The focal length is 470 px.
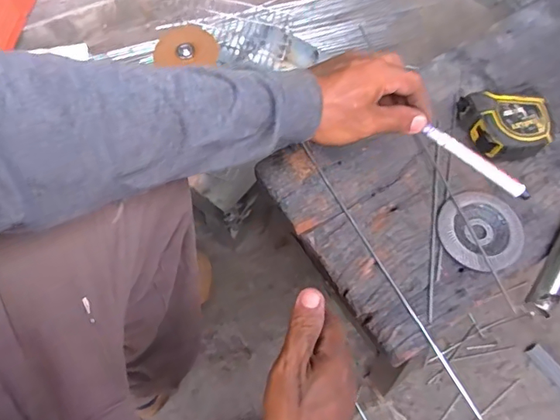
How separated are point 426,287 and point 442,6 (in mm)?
962

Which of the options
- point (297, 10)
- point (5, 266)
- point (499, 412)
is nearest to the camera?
point (5, 266)

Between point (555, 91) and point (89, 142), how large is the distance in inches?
20.69

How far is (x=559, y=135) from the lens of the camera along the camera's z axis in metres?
0.534

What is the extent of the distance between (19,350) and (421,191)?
409 mm

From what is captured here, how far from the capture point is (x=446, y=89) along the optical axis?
1.832 feet

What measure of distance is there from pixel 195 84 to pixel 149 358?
43.6cm

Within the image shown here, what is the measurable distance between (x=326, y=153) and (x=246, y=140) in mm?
167

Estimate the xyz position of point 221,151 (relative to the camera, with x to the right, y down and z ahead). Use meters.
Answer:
(-0.047, -0.046, 0.371)

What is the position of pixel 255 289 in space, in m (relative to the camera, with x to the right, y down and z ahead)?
(-0.045, 0.148, 0.879)

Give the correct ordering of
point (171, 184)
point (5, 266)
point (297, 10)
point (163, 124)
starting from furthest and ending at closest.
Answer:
point (297, 10) > point (171, 184) > point (5, 266) > point (163, 124)

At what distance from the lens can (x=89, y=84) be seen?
29.0cm

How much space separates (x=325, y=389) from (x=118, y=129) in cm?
22.9

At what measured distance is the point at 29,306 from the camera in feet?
1.245

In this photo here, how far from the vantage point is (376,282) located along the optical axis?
46.1cm

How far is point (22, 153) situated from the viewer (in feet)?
0.912

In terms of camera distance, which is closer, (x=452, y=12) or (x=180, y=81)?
(x=180, y=81)

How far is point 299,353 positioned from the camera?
35.3 cm

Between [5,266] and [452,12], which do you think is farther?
[452,12]

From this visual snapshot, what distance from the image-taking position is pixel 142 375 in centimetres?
63.3

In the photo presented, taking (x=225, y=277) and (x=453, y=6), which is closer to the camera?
(x=225, y=277)

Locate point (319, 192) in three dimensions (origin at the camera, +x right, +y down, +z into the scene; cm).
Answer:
(4.2, -1.8, 50.1)

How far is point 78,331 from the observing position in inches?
14.97
